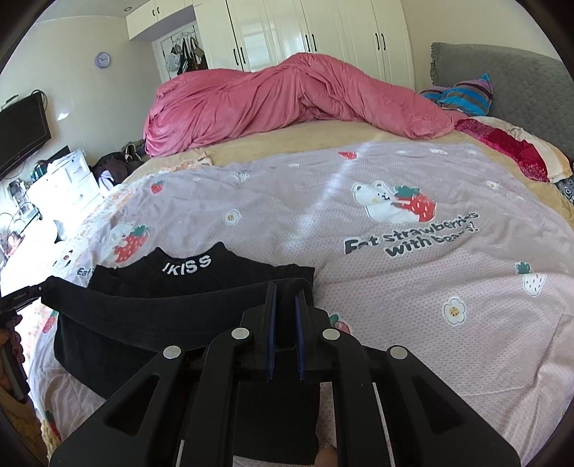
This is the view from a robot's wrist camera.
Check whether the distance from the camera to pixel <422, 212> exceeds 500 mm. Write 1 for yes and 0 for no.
0
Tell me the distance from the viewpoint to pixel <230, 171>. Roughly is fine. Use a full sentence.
The photo places pixel <230, 171> at a depth of 580 mm.
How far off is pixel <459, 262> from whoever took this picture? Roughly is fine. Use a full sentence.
The camera's distance to pixel <459, 262> comes out to 219 mm.
